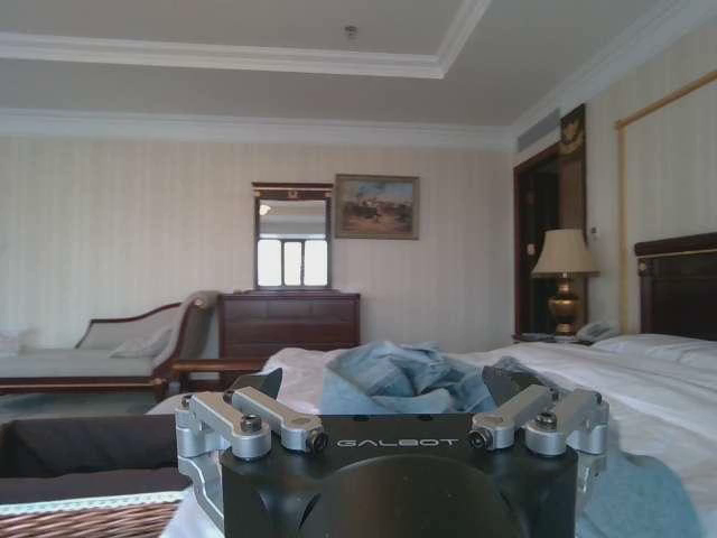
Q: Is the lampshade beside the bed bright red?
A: No, it's cream or beige.
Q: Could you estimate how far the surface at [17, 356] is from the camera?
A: 3.21m.
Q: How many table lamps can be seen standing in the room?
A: One table lamp
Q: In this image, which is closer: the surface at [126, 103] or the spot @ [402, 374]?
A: The spot @ [402, 374].
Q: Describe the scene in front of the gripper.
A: It looks like a hotel-style bedroom with pale striped walls, dark wooden furniture and a bed with white bedding. Some light blue fabric lies rumpled on the bed. A chaise longue stands on the left, and a lamp and a telephone are by the bed.
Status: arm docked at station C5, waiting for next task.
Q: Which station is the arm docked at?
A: The arm is docked at station C5.
